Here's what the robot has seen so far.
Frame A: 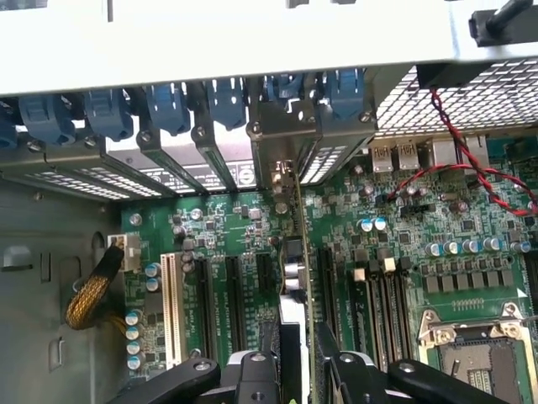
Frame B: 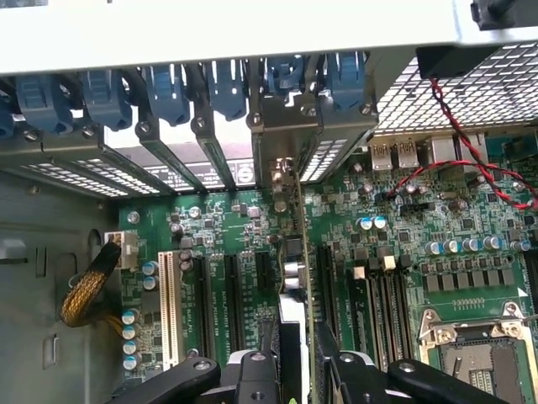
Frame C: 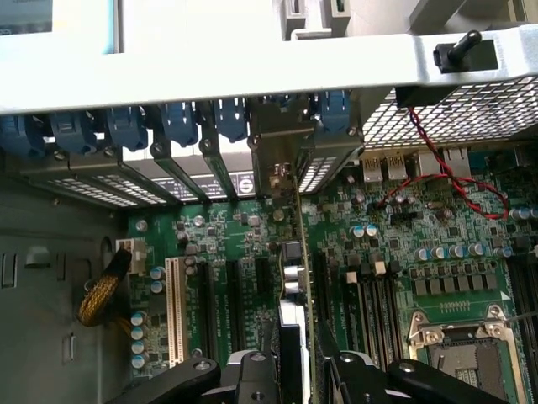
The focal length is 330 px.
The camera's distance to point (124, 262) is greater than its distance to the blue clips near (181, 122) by 0.060 m.
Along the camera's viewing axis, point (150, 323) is 0.229 m out.
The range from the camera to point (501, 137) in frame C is 0.218 m.
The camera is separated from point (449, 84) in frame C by 0.101 m.
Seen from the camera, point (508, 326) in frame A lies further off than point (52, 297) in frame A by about 0.058 m.
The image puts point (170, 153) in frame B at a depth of 0.141 m.
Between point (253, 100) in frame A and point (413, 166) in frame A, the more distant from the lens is point (413, 166) in frame A.
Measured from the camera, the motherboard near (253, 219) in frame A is 0.227 m away.
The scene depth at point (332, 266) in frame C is 0.239 m.
